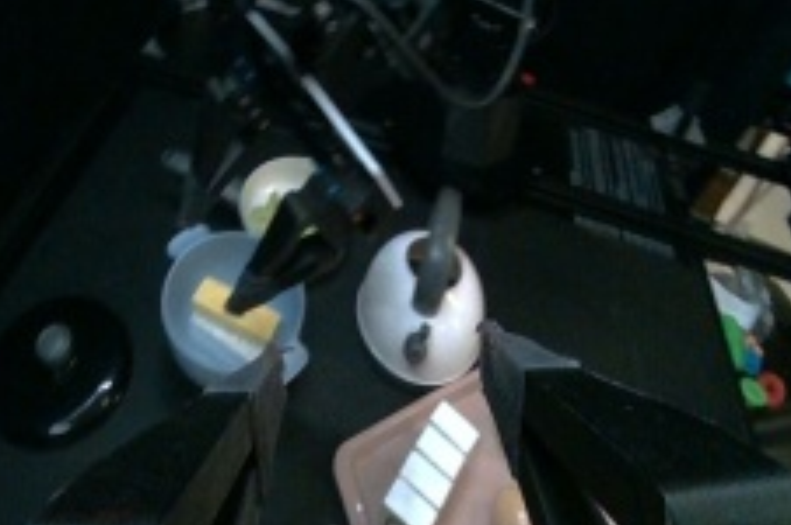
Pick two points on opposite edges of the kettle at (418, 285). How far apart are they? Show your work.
Actual span ≈ 11.0 cm
Edges: (362, 285), (481, 285)
Apparent span = 481 - 362 = 119 px
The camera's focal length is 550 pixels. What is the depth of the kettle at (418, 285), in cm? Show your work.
Distance = focal length * actual span / apparent span = 550 * 11.0 / 119 = 50.8 cm
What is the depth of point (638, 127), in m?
0.777
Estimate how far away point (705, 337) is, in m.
0.600
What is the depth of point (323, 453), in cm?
46.1
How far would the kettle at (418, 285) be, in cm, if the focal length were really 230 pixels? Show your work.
Distance = focal length * actual span / apparent span = 230 * 11.0 / 119 = 21.3 cm
